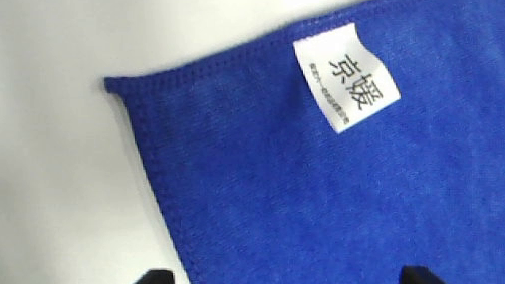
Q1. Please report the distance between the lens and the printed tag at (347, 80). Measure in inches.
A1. 6.7 inches

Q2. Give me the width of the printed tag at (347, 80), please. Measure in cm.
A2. 2.5 centimeters

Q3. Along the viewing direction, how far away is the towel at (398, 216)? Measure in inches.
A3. 8.0 inches

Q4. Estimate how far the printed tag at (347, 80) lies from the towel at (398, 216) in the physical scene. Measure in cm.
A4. 6.5 centimeters

